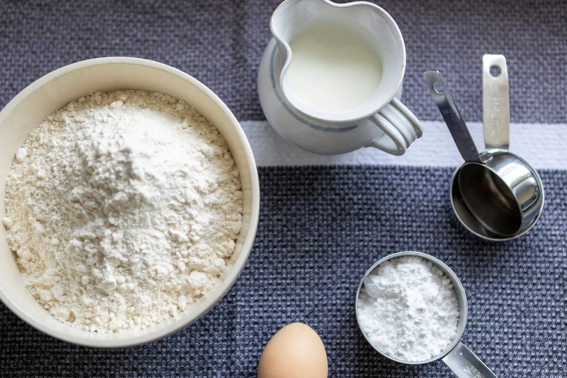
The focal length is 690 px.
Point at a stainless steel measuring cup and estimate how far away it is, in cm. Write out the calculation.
Pixel: (488, 171)
Opposite edges: (436, 71), (512, 237)
Span in pixels = sqrt((512 - 436)^2 + (237 - 71)^2) = 183 px
Actual span ≈ 12.1 cm
Depth = focal length * actual span / span in pixels = 690 * 12.1 / 183 = 45.6 cm
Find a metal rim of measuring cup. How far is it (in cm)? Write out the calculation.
Pixel: (457, 293)
Opposite edges: (372, 265), (462, 332)
Span in pixels = sqrt((462 - 372)^2 + (332 - 265)^2) = 112 px
Actual span ≈ 7.0 cm
Depth = focal length * actual span / span in pixels = 690 * 7.0 / 112 = 43.1 cm
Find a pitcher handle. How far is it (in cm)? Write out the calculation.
Pixel: (395, 128)
Opposite edges: (392, 154), (399, 100)
Span in pixels = sqrt((399 - 392)^2 + (154 - 100)^2) = 54 px
Actual span ≈ 3.1 cm
Depth = focal length * actual span / span in pixels = 690 * 3.1 / 54 = 39.6 cm
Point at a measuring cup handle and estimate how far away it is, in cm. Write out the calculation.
Pixel: (495, 103)
Opposite edges: (494, 55), (497, 148)
Span in pixels = sqrt((497 - 494)^2 + (148 - 55)^2) = 93 px
Actual span ≈ 6.2 cm
Depth = focal length * actual span / span in pixels = 690 * 6.2 / 93 = 46.0 cm
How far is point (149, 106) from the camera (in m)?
0.403
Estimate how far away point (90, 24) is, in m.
0.467
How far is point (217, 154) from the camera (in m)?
0.399
